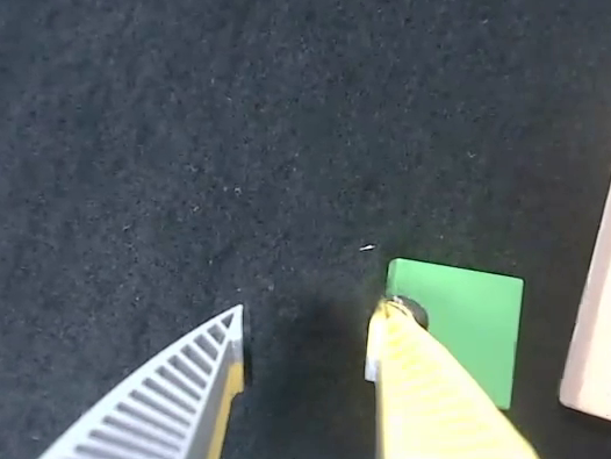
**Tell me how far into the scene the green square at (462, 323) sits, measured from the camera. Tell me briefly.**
The z-distance from the camera to the green square at (462, 323) is 142 mm.

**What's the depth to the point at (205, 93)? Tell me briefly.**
The estimated depth of the point at (205, 93) from the camera is 159 mm.

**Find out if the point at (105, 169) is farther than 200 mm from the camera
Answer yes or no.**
No

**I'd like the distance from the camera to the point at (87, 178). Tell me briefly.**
From where the picture was taken, the point at (87, 178) is about 153 mm away.

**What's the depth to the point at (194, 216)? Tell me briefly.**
Looking through the camera, the point at (194, 216) is about 152 mm away.

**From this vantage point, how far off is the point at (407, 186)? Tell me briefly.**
Measured from the camera, the point at (407, 186) is 157 mm away.

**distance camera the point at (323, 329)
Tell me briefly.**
The z-distance from the camera to the point at (323, 329) is 149 mm.

